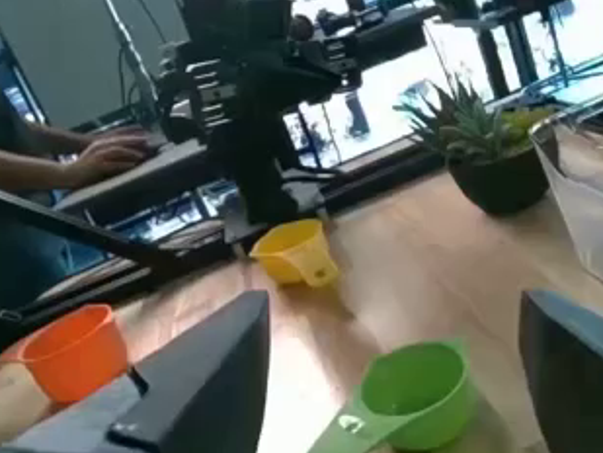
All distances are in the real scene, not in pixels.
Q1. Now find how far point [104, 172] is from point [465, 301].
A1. Best guess: 92.4 cm.

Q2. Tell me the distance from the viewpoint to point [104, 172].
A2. Around 123.7 cm.

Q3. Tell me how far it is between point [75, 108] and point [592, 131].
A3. Estimated: 292.1 cm.

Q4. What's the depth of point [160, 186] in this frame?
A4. About 111.8 cm from the camera.

